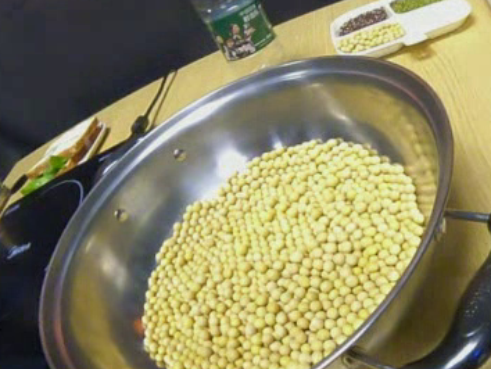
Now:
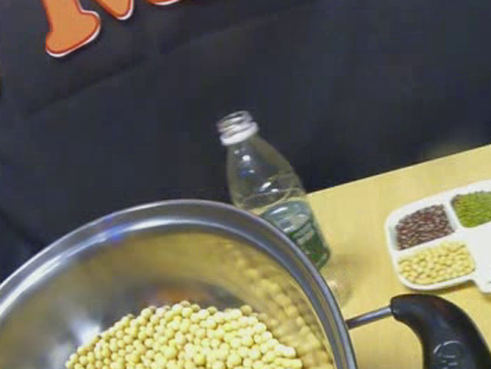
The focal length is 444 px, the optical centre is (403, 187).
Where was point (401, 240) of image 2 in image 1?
[343, 31]
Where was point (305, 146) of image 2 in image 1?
out of view
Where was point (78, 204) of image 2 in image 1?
[65, 90]
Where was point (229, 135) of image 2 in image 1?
out of view
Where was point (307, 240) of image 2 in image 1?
[256, 25]
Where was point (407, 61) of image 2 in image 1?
out of view
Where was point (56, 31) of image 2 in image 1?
out of view
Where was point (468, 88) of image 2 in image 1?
out of view
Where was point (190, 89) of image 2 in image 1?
out of view
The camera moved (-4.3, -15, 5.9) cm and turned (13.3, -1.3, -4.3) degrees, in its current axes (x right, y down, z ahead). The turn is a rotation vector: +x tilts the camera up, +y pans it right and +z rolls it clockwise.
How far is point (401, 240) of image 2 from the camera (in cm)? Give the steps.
In image 1: (343, 31)
Lens distortion: too large to triangulate
Depth by eye ≈ 47.6 cm
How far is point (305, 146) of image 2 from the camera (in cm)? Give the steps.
In image 1: out of view, so can't triangulate
Depth by eye ≈ 70.3 cm
